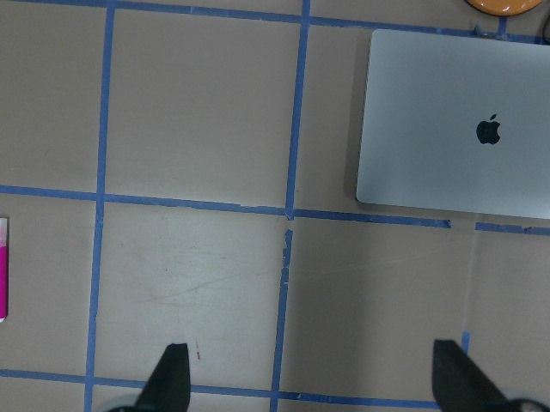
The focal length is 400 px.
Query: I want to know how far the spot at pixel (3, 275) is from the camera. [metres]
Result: 0.50
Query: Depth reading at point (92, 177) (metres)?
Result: 0.50
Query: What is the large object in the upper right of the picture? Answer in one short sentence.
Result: It is a closed silver Apple laptop.
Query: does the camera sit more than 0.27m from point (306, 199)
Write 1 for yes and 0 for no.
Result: 1
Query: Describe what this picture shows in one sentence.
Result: A silver Apple laptop lies closed on a beige surface marked with a grid of blue lines, with a pink and white object at the left edge, part of an orange round object at the top, and two dark gripper fingers at the bottom.
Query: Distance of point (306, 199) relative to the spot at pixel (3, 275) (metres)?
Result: 0.39
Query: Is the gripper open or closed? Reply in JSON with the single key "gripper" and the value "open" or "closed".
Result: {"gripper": "open"}
